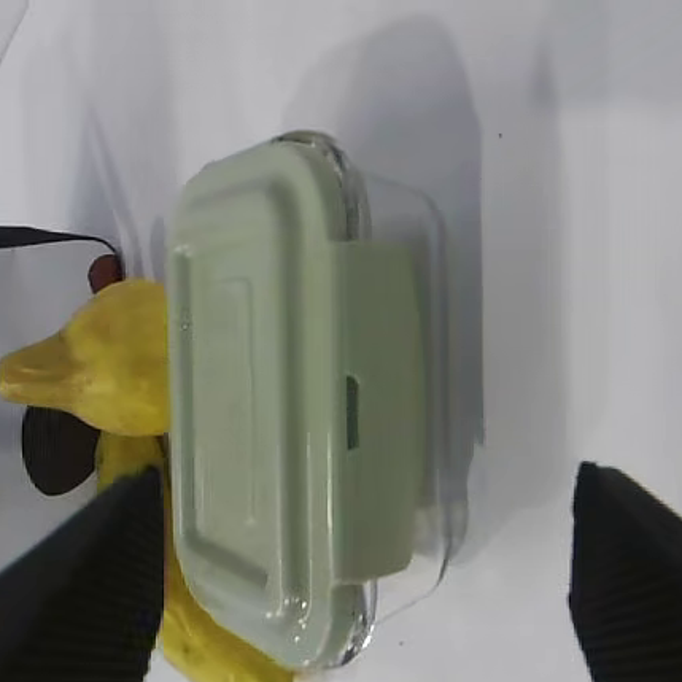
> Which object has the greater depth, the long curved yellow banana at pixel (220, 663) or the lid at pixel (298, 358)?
That's the long curved yellow banana.
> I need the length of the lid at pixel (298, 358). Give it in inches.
Roughly 5 inches at its longest.
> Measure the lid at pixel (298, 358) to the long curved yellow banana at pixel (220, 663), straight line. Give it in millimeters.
Close to 167 millimeters.
